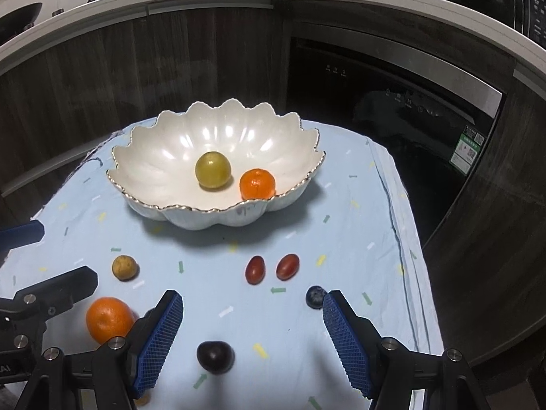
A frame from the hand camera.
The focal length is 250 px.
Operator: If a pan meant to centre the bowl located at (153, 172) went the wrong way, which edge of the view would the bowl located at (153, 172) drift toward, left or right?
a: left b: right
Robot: a
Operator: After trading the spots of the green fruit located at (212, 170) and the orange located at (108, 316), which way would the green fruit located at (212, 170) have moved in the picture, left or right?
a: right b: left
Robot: b
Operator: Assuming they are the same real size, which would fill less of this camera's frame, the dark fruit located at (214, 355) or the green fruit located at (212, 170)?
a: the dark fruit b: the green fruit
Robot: b
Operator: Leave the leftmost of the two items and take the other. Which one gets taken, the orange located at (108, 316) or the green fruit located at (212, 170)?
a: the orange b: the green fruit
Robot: b
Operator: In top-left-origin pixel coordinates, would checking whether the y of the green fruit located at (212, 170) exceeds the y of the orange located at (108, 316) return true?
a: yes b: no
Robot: b
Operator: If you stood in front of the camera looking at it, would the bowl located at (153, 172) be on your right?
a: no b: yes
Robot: b
